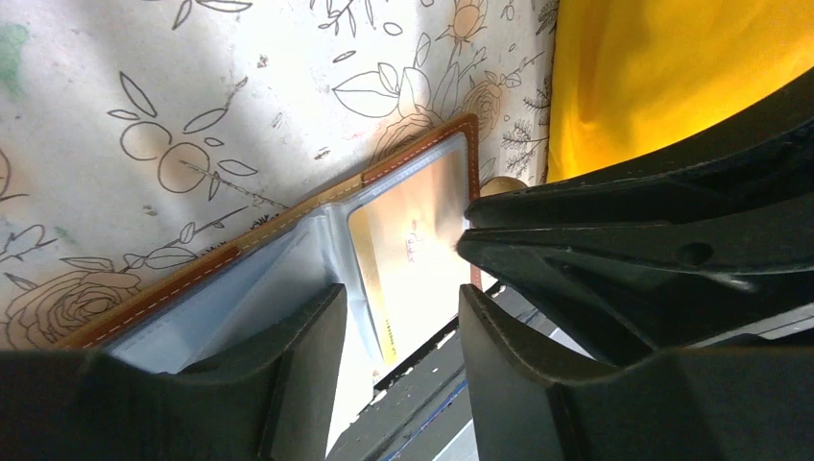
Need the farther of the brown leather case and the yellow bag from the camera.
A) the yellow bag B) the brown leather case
A
